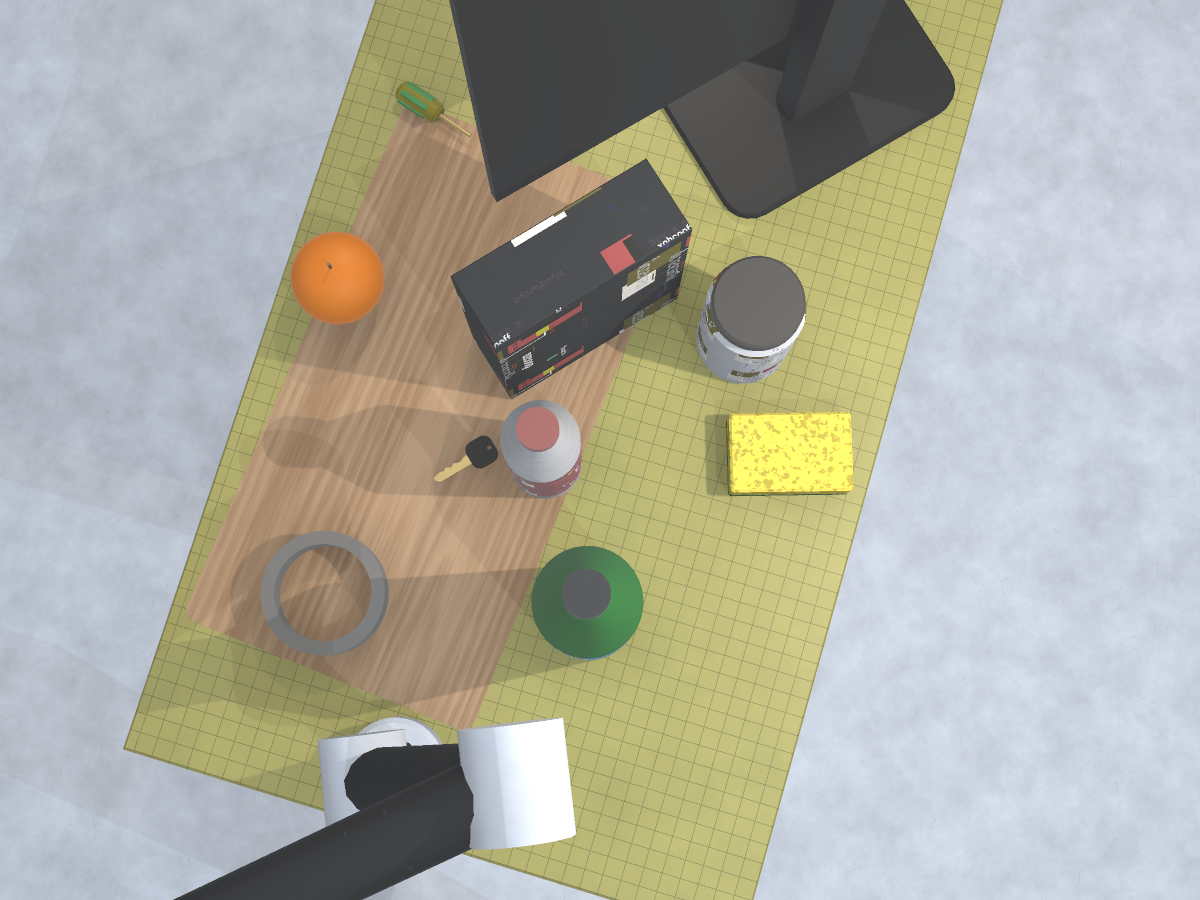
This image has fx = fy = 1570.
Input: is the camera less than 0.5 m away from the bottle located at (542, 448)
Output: nope
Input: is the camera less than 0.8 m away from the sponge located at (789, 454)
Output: nope
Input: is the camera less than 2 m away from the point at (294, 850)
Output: yep
